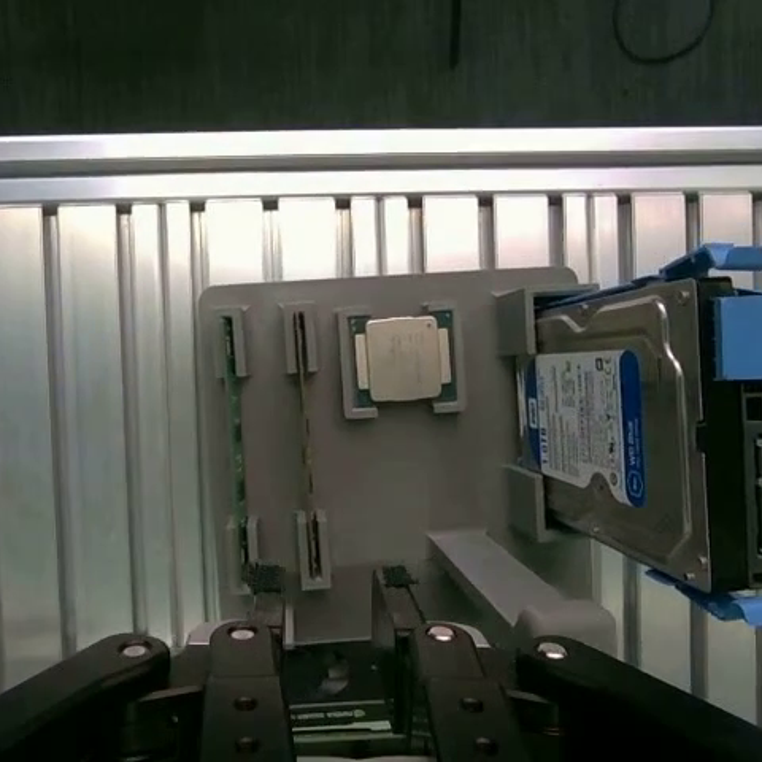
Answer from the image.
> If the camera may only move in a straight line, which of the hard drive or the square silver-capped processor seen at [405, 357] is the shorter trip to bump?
the hard drive
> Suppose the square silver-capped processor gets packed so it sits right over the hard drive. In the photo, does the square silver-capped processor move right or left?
right
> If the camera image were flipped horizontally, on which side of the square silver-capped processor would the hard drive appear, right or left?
left
